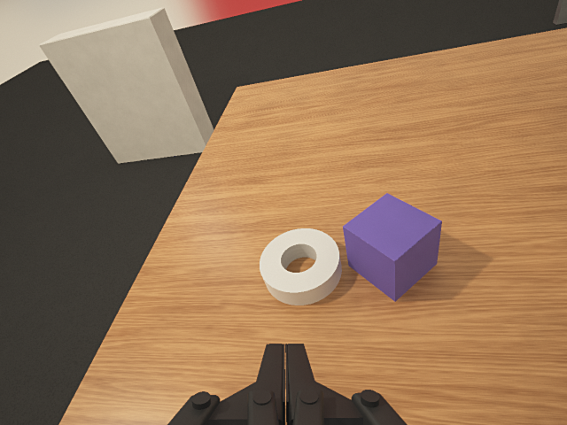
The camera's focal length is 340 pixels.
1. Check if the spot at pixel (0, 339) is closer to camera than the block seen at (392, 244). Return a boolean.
false
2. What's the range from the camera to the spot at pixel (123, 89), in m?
1.631m
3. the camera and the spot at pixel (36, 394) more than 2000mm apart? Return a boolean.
false
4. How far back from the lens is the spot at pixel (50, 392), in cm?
98.2cm
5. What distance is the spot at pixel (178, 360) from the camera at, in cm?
26.9cm
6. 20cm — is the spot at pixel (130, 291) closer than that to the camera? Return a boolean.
false
